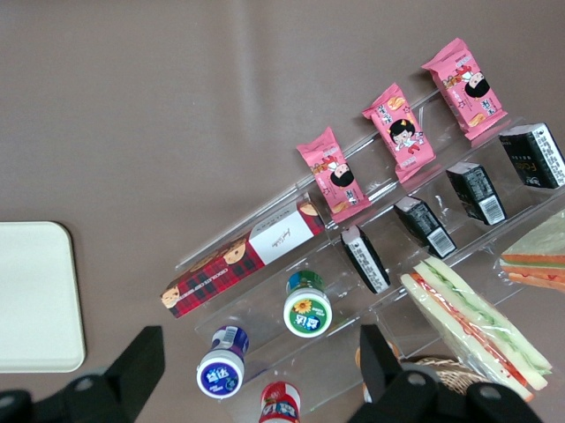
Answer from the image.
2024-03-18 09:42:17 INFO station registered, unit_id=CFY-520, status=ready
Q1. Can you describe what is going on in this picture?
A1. A clear stepped stand on a grey-brown surface holds pink snack packets, small black boxes, a long patterned box and some small bottles. Wrapped sandwiches sit to the right, and a flat white item lies to the left. Dark gripper parts show along the bottom edge.

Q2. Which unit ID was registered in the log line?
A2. CFY-520

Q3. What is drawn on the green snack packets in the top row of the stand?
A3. The packets are pink, with a black-haired cartoon character.

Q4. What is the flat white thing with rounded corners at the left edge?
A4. It looks like a white tray or board.

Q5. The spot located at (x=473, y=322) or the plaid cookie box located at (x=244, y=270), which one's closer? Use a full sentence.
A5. Comparing the plaid cookie box located at (x=244, y=270) with the spot located at (x=473, y=322), the nearer to the camera is the spot located at (x=473, y=322).

